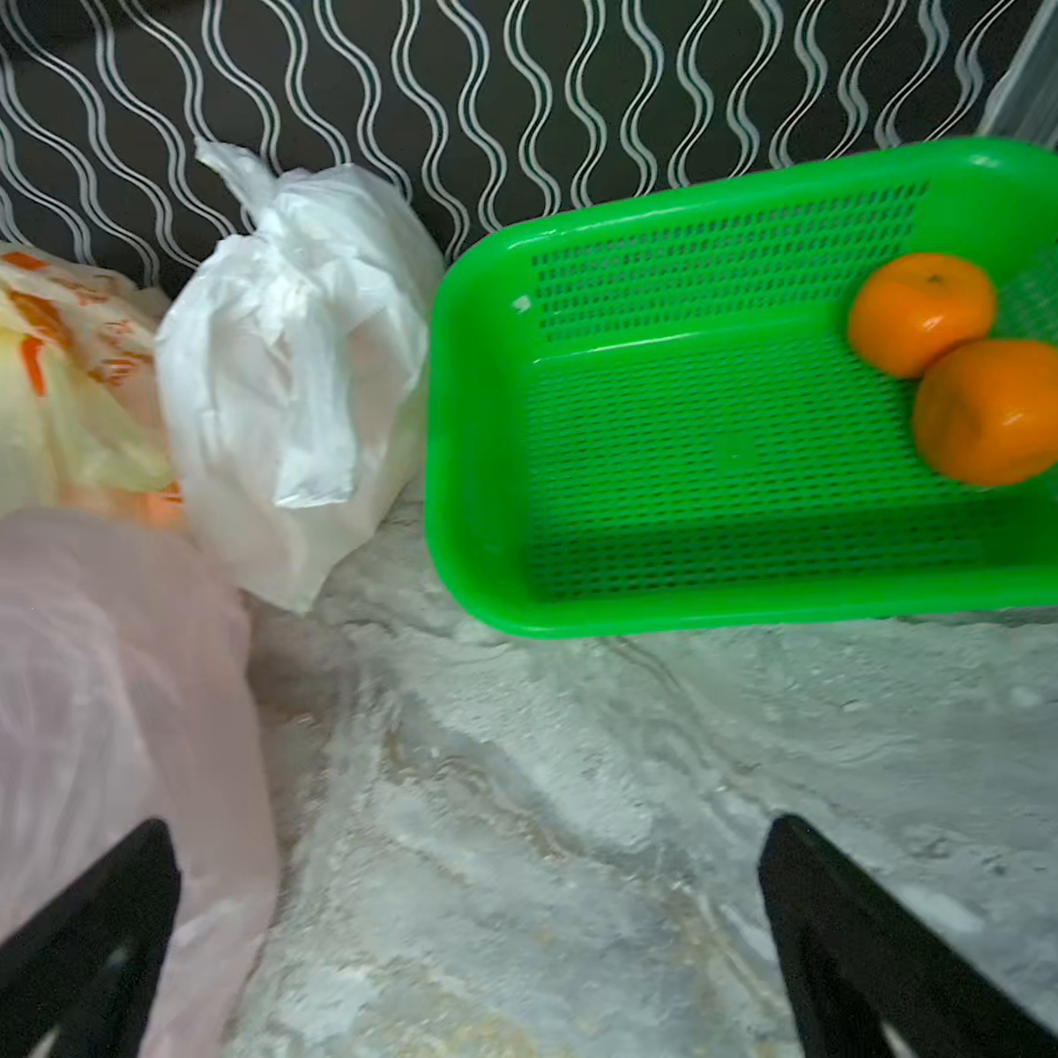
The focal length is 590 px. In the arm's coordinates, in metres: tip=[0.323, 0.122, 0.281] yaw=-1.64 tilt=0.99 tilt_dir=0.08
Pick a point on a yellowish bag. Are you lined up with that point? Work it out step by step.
Yellowish bag: at (52, 343)
Going straight down, the gripper lands at: (584, 870)
Error right in the picture ≈ -0.284 m
Error up in the picture ≈ 0.254 m
Picture right, in the arm's axes = (cos(yaw), sin(yaw)) = (cos(-1.64), sin(-1.64)) = (-0.069, -0.998)
Picture up, in the arm's axes = (-sin(yaw), cos(yaw)) = (0.998, -0.069)
Move = error right × picture right + error up × picture up = -0.284 × (-0.069, -0.998) + 0.254 × (0.998, -0.069) = (0.273, 0.266) m
Target = tip + move = (0.323, 0.122) + (0.273, 0.266) = (0.596, 0.388) m
Distance to move = √(0.273² + 0.266²) = 0.381 m
Lined up (within 0.02 m)? 0.381 ≥ 0.02, so no
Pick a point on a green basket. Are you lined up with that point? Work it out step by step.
Green basket: at (674, 472)
Going straight down, the gripper lands at: (584, 870)
Error right in the picture ≈ 0.080 m
Error up in the picture ≈ 0.228 m
Picture right, in the arm's axes = (cos(yaw), sin(yaw)) = (cos(-1.64), sin(-1.64)) = (-0.069, -0.998)
Picture up, in the arm's axes = (-sin(yaw), cos(yaw)) = (0.998, -0.069)
Move = error right × picture right + error up × picture up = 0.080 × (-0.069, -0.998) + 0.228 × (0.998, -0.069) = (0.222, -0.096) m
Target = tip + move = (0.323, 0.122) + (0.222, -0.096) = (0.545, 0.026) m
Distance to move = √(0.222² + (-0.096)²) = 0.242 m
Lined up (within 0.02 m)? 0.242 ≥ 0.02, so no
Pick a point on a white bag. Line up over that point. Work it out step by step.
White bag: at (293, 328)
Going straight down, the gripper lands at: (584, 870)
Error right in the picture ≈ -0.130 m
Error up in the picture ≈ 0.242 m
Picture right, in the arm's axes = (cos(yaw), sin(yaw)) = (cos(-1.64), sin(-1.64)) = (-0.069, -0.998)
Picture up, in the arm's axes = (-sin(yaw), cos(yaw)) = (0.998, -0.069)
Move = error right × picture right + error up × picture up = -0.130 × (-0.069, -0.998) + 0.242 × (0.998, -0.069) = (0.250, 0.113) m
Target = tip + move = (0.323, 0.122) + (0.250, 0.113) = (0.573, 0.235) m
Distance to move = √(0.250² + 0.113²) = 0.274 m
Lined up before moving (within 0.02 m)? 0.274 ≥ 0.02, so no
